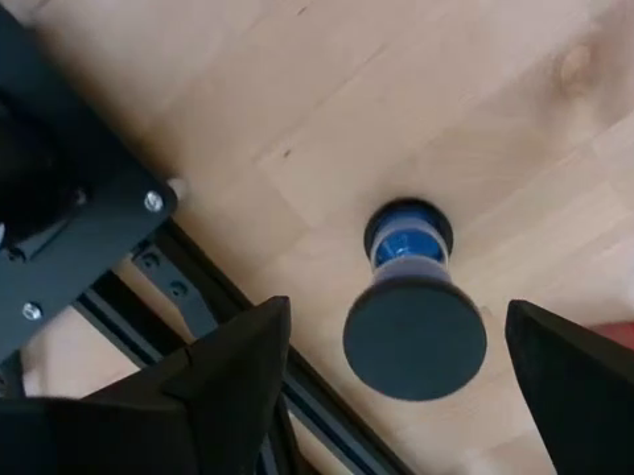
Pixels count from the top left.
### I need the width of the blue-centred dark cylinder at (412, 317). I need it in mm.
35 mm

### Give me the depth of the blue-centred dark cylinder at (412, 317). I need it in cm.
12.9 cm

